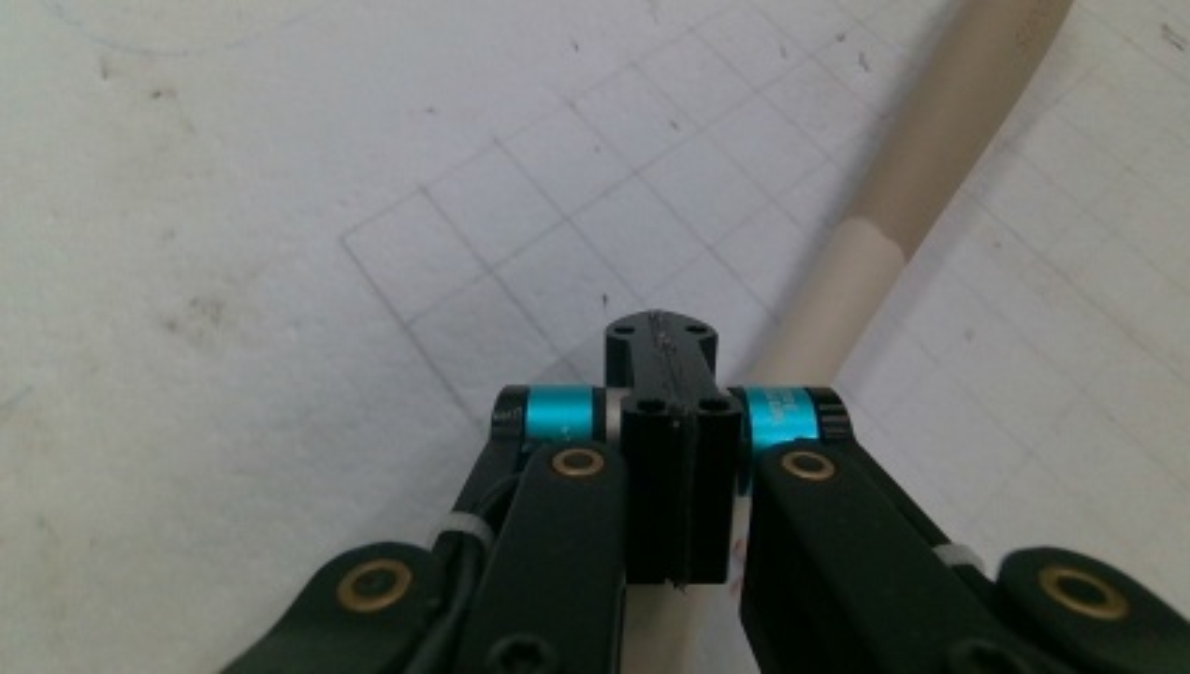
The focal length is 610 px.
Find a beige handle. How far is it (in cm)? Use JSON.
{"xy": [997, 37], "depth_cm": 13.6}
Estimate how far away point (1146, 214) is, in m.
0.142
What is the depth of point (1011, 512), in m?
0.113
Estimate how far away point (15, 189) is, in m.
0.121
